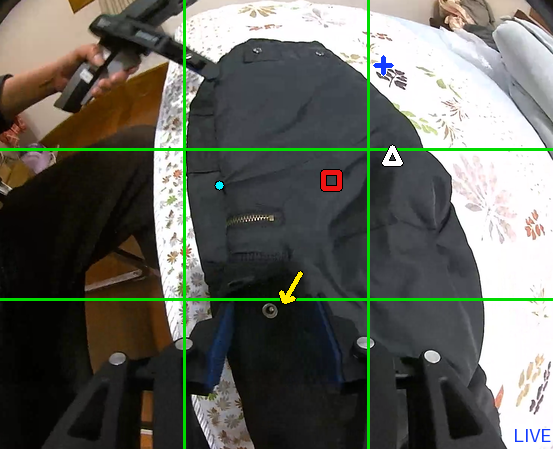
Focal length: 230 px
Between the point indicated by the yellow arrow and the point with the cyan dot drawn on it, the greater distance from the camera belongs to the point with the cyan dot drawn on it.
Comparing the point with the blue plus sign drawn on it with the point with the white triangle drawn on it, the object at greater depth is the point with the blue plus sign drawn on it.
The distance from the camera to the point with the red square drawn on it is 17.4 centimeters.
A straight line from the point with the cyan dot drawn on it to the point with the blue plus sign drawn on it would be 39.0 centimeters long.
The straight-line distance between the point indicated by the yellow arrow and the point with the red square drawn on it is 9.7 centimeters.
